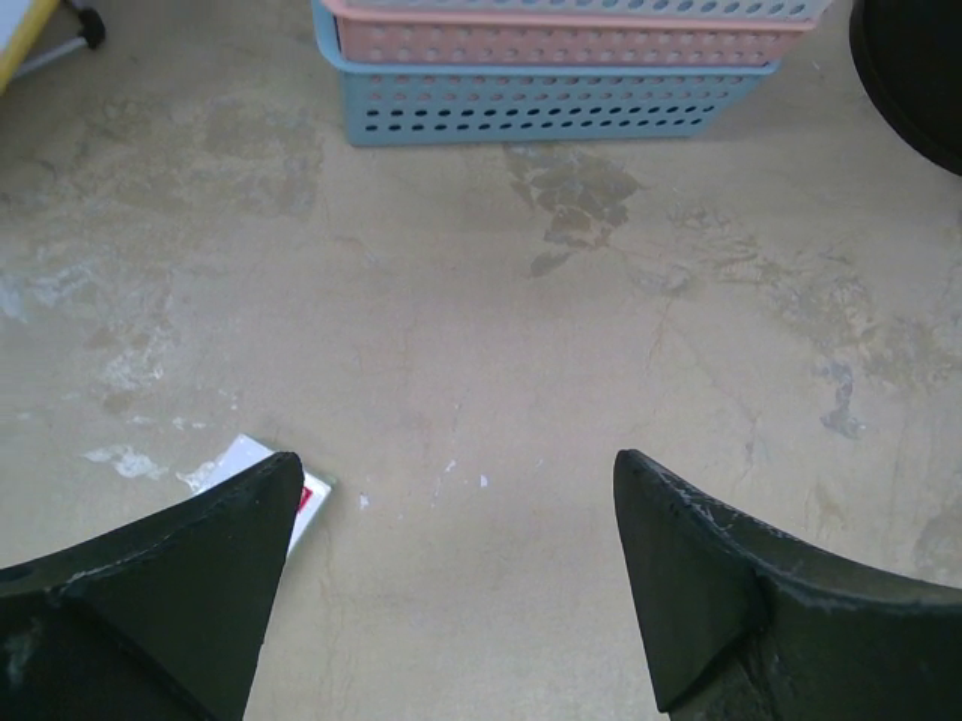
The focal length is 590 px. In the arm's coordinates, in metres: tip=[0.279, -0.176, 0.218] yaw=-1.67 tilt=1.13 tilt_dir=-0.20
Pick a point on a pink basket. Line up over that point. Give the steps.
Pink basket: at (376, 36)
Where the gripper would land: (396, 507)
Gap right in the image ≈ -0.029 m
Gap up in the image ≈ 0.227 m
Image right, in the arm's axes = (cos(yaw), sin(yaw)) = (cos(-1.67), sin(-1.67)) = (-0.099, -0.995)
Image up, in the arm's axes = (-sin(yaw), cos(yaw)) = (0.995, -0.099)
Move = gap right · image right + gap up · image up = -0.029 · (-0.099, -0.995) + 0.227 · (0.995, -0.099) = (0.229, 0.006) m
Goal = tip + move = (0.279, -0.176) + (0.229, 0.006) = (0.508, -0.170) m
Distance to move = √(0.229² + 0.006²) = 0.229 m
Already lined up (within 0.02 m)? 0.229 ≥ 0.02, so no
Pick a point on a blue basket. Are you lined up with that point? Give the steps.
Blue basket: at (396, 104)
Where the gripper would land: (396, 507)
Gap right in the image ≈ -0.016 m
Gap up in the image ≈ 0.231 m
Image right, in the arm's axes = (cos(yaw), sin(yaw)) = (cos(-1.67), sin(-1.67)) = (-0.099, -0.995)
Image up, in the arm's axes = (-sin(yaw), cos(yaw)) = (0.995, -0.099)
Move = gap right · image right + gap up · image up = -0.016 · (-0.099, -0.995) + 0.231 · (0.995, -0.099) = (0.231, -0.007) m
Goal = tip + move = (0.279, -0.176) + (0.231, -0.007) = (0.510, -0.183) m
Distance to move = √(0.231² + (-0.007)²) = 0.231 m
Lined up (within 0.02 m)? 0.231 ≥ 0.02, so no
